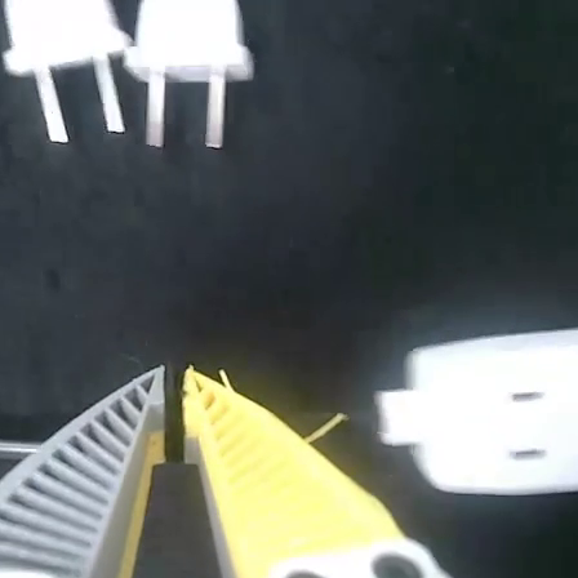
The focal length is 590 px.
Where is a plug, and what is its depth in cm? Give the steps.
Pixel: (189, 41)
Edges: (133, 74), (252, 74)
Apparent size = 252 − 133 = 119 px
Physical size ≈ 2.5 cm
Distance from the camera = focal length × physical size ÷ apparent size = 590 × 2.5 ÷ 119 = 12.4 cm
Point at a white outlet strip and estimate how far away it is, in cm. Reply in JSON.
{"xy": [550, 412], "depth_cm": 11.1}
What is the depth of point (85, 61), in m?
0.13
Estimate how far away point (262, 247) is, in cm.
13.1
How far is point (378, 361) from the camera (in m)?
0.13
